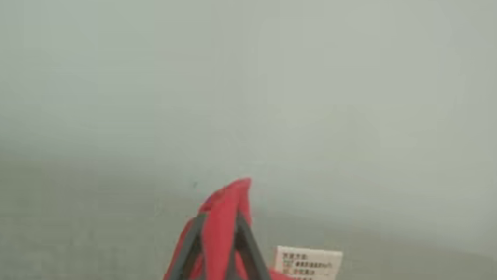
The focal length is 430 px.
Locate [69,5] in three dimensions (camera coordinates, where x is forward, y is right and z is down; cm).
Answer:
(39.9, -16.1, -12.1)

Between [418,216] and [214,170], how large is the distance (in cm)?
32.3

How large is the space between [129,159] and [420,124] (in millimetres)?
357

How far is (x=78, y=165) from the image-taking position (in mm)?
477

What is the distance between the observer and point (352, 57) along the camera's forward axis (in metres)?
0.492

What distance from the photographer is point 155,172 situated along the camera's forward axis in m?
0.506

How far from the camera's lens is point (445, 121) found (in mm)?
566

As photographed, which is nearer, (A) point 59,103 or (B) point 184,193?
(A) point 59,103

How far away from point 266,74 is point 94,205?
0.246m

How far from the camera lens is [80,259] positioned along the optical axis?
25.1cm

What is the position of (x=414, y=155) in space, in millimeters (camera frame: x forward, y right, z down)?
(583, 215, 23)

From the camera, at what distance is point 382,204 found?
0.614 meters

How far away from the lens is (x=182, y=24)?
43.2cm

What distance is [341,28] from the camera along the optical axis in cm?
47.2

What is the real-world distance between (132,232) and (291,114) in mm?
266

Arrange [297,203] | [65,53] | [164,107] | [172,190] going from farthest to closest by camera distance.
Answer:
[297,203] > [172,190] > [164,107] > [65,53]

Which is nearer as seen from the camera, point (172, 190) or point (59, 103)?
point (59, 103)

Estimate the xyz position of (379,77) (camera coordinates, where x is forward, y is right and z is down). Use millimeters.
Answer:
(511, 144, -67)

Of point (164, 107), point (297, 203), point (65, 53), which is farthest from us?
point (297, 203)

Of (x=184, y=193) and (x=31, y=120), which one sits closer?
(x=31, y=120)

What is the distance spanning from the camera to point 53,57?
41.7cm

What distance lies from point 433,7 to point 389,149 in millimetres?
168

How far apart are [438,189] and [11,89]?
0.553m
